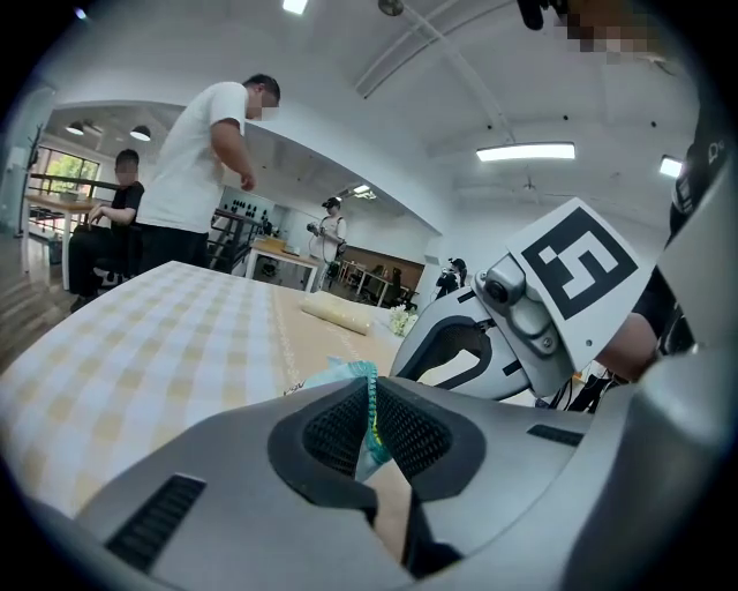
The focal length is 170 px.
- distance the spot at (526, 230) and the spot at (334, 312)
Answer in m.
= 0.50
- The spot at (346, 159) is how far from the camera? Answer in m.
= 2.20
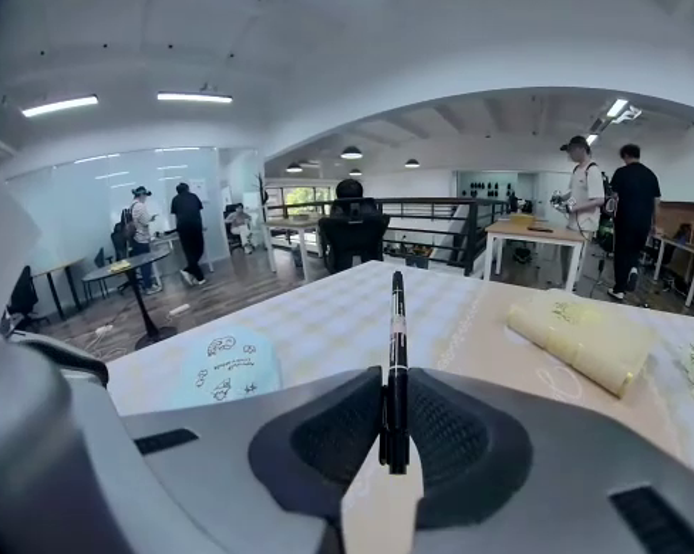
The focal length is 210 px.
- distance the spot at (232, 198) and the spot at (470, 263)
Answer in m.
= 5.18
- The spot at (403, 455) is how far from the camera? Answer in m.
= 0.09
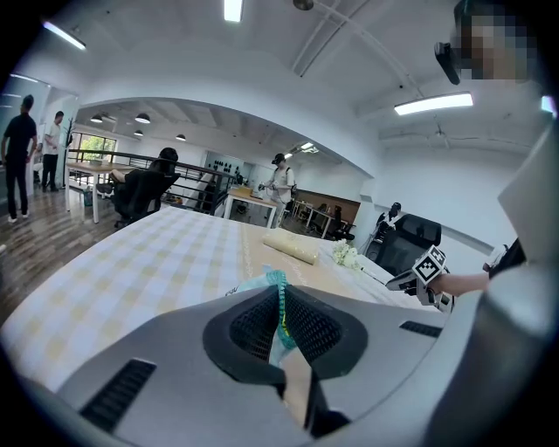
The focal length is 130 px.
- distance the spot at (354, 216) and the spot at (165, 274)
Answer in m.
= 4.32
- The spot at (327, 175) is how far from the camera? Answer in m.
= 4.64
